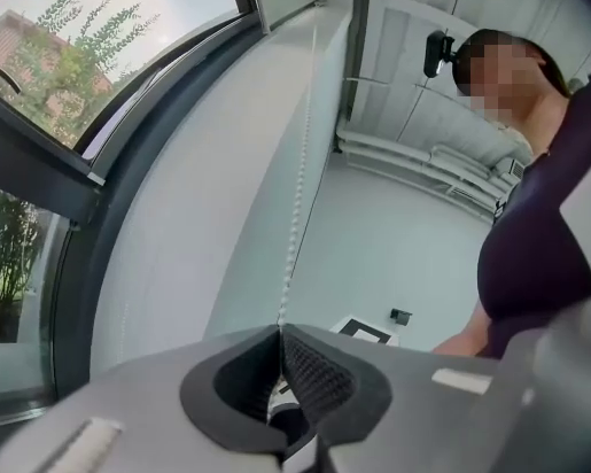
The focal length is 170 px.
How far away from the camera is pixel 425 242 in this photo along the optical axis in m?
1.80

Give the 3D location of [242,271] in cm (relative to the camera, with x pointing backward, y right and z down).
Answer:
(-22.7, -7.2, 4.8)

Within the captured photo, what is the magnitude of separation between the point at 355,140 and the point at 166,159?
1.82 meters

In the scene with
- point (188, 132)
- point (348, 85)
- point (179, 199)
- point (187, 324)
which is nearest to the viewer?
point (187, 324)

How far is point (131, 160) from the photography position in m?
0.21

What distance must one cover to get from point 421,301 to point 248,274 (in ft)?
7.00

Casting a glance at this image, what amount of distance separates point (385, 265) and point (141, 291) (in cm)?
198.4

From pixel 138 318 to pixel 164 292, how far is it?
2.73 inches

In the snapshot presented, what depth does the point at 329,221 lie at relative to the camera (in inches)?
74.59

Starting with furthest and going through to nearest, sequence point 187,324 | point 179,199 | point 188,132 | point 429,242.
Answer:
point 429,242, point 188,132, point 179,199, point 187,324

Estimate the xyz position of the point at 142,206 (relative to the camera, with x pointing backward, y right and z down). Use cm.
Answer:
(-22.2, -24.9, -5.2)

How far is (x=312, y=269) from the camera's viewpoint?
69.76 inches

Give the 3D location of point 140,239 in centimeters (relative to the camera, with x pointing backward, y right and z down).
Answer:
(-20.7, -23.5, 0.3)

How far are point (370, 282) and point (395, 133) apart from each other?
1.71 metres

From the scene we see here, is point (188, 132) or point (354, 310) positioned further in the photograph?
point (354, 310)

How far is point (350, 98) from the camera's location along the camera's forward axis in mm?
1533

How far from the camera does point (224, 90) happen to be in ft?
0.94

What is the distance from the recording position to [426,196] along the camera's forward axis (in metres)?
1.94

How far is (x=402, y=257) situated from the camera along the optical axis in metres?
1.77

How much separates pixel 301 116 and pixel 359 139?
1.67 m

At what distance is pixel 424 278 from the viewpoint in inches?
67.15

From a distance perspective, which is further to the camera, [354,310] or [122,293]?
[354,310]
